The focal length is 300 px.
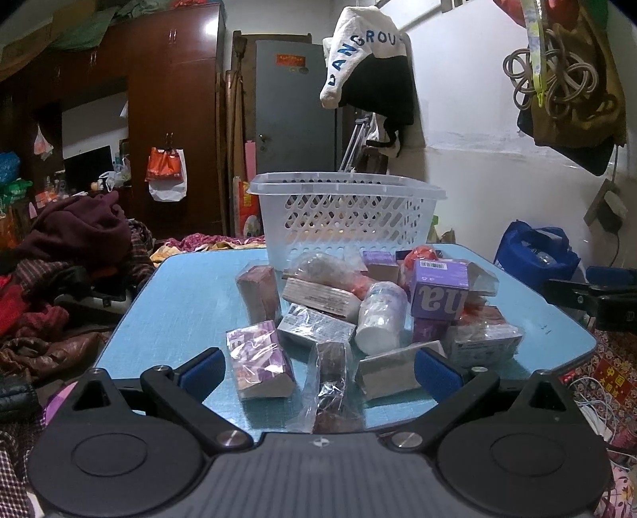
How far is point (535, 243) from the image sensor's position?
680 mm

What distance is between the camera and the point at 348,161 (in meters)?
1.867

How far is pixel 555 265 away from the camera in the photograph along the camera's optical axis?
0.565 meters

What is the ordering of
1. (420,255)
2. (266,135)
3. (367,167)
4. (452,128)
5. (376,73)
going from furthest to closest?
(266,135), (367,167), (376,73), (452,128), (420,255)

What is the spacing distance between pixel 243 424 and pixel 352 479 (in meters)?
0.170

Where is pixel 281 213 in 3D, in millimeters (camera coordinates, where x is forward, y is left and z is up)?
(379, 49, 90)

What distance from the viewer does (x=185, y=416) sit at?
0.217 feet

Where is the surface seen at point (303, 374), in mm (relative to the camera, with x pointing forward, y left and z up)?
(243, 13, -77)

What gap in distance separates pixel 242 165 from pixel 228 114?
51.2 cm

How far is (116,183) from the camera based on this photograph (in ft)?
6.599

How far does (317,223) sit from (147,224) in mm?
2358

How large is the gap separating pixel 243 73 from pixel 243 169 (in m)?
0.991

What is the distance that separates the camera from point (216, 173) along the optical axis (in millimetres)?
2189

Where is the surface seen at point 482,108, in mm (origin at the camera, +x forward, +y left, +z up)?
(813, -592, 632)

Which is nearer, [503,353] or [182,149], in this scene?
[503,353]

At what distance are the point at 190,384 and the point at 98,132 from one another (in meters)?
3.297

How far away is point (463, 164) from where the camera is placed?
3.262ft

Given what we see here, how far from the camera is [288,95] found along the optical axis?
230.2cm

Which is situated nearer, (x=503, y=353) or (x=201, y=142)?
(x=503, y=353)

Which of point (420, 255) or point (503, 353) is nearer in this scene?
point (503, 353)

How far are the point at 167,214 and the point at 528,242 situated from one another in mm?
2456

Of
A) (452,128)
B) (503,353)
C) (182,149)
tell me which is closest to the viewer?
(503,353)

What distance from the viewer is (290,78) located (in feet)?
7.311
